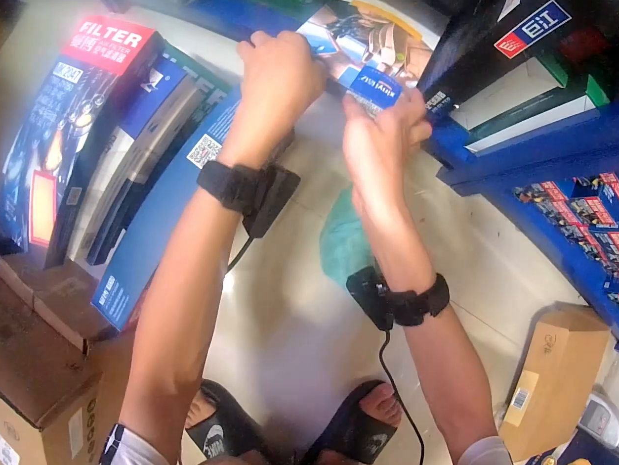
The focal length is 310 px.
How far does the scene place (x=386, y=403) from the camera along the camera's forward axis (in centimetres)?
48.3

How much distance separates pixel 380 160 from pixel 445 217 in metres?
0.35

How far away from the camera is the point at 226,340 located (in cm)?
50.8

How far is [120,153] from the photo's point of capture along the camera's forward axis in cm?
26.1

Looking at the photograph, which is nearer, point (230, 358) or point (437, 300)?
point (437, 300)

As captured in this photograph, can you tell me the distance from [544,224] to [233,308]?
595 mm

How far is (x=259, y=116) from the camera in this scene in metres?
0.23

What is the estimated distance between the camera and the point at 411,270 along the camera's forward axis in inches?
9.69

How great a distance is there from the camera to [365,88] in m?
0.33

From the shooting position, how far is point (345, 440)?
1.490ft

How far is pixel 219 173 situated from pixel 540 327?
2.151 feet

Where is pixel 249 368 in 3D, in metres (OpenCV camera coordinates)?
(-0.114, 0.242, 0.506)

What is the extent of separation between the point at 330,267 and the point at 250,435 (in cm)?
34.5

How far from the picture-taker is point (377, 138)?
239 millimetres

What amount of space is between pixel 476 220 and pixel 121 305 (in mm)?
609

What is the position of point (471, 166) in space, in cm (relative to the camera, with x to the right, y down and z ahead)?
(25.4, -11.1, 42.7)

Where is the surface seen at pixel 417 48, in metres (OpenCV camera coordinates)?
(0.144, -0.268, 0.357)

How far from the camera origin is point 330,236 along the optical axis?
47.3 cm

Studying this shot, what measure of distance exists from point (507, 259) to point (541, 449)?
0.52 meters
